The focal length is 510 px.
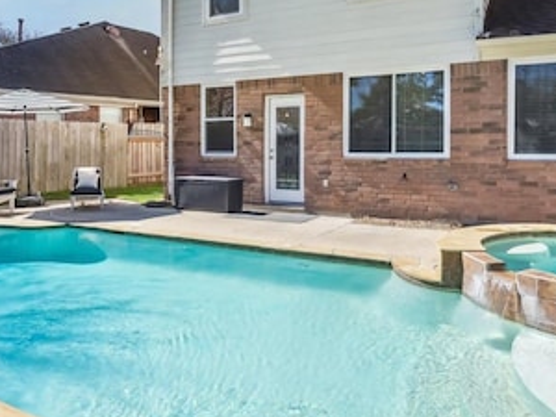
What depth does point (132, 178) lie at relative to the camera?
1577 centimetres

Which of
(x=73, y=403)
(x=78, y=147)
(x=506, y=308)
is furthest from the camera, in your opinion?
(x=78, y=147)

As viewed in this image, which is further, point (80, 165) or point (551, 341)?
point (80, 165)

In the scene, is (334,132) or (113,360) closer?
(113,360)

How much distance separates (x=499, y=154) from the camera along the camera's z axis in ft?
26.6

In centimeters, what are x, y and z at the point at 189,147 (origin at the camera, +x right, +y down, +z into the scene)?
(-196, -142, 1136)

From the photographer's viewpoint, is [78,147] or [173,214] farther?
[78,147]

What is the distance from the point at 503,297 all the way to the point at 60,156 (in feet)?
40.4

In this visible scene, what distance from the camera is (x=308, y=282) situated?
631 cm

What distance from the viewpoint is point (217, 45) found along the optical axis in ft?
35.0

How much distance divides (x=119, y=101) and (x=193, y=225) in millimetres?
12255

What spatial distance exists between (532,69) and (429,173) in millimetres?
2321

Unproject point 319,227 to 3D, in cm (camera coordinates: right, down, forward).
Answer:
(69, 25, 854)

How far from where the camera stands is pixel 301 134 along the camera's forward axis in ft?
32.8

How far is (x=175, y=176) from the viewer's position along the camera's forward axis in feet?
37.9

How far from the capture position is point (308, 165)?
995 cm

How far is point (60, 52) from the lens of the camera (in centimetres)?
1951

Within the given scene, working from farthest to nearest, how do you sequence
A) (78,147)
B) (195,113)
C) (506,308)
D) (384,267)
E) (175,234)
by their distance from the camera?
(78,147) > (195,113) > (175,234) > (384,267) > (506,308)

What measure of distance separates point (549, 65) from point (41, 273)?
8070 mm

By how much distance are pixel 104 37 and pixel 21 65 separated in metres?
5.11

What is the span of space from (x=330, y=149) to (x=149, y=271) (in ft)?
13.8

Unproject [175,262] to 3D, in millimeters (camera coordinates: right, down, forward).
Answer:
(-1438, 702, 7378)

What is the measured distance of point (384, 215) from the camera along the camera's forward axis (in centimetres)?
923
